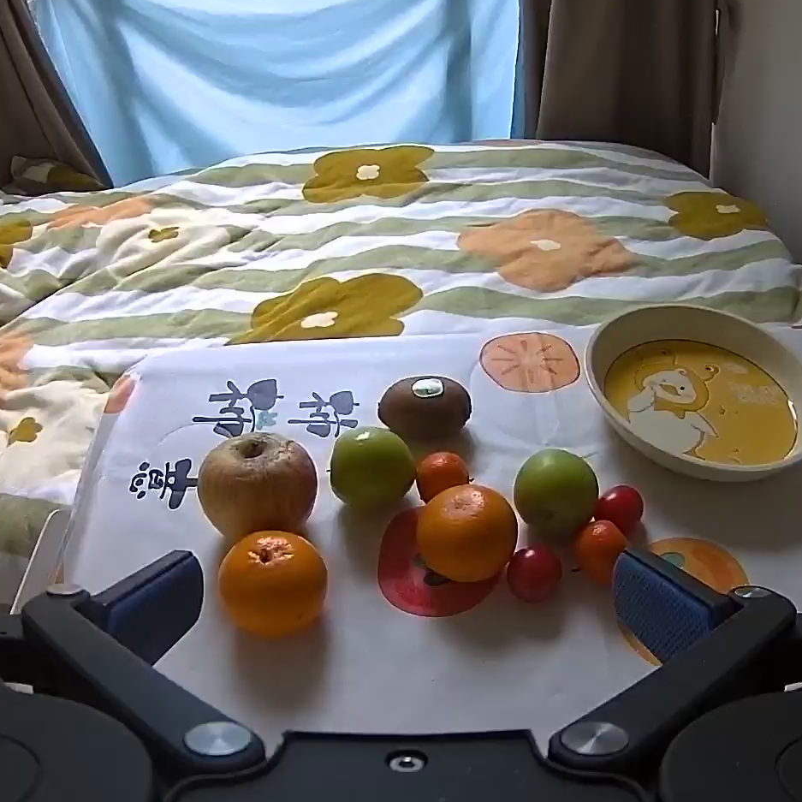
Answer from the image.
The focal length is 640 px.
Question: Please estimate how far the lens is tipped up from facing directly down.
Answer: ~49 deg

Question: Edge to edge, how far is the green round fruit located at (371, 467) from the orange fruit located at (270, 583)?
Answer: ~2 in

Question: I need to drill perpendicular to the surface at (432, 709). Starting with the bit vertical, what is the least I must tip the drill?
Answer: ~0 deg

